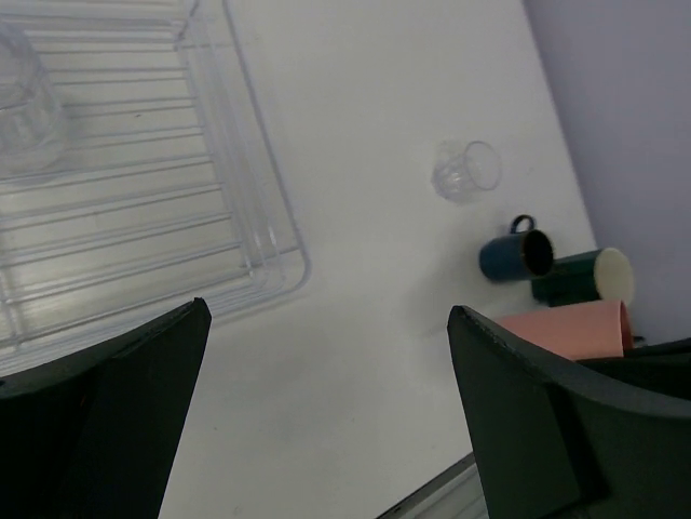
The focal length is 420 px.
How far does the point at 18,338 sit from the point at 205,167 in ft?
0.72

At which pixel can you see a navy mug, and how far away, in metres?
(516, 255), 0.526 metres

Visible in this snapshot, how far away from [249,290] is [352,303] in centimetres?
12.0

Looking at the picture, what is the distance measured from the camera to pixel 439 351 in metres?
0.54

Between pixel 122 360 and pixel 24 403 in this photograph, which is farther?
pixel 122 360

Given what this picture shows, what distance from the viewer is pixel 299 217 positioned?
470mm

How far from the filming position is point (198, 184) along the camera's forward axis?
16.59 inches

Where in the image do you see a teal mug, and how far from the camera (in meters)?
(583, 276), 0.553 meters

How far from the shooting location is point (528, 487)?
0.281ft

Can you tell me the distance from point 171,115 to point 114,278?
0.557ft

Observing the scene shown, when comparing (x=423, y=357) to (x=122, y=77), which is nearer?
(x=122, y=77)

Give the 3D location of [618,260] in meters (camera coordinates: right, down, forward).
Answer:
(0.369, -0.003, 0.563)

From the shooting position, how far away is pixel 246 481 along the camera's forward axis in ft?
1.32

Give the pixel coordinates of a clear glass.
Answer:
[24, 108]

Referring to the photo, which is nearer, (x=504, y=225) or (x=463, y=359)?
(x=463, y=359)

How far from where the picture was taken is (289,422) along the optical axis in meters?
0.43

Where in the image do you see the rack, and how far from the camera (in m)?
[275,216], 0.456 m

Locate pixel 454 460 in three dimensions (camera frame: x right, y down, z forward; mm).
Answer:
(137, 247, 524)

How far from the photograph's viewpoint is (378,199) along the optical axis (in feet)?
1.72

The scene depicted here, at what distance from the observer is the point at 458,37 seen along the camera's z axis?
642 millimetres

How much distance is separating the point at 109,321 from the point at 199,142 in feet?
0.63
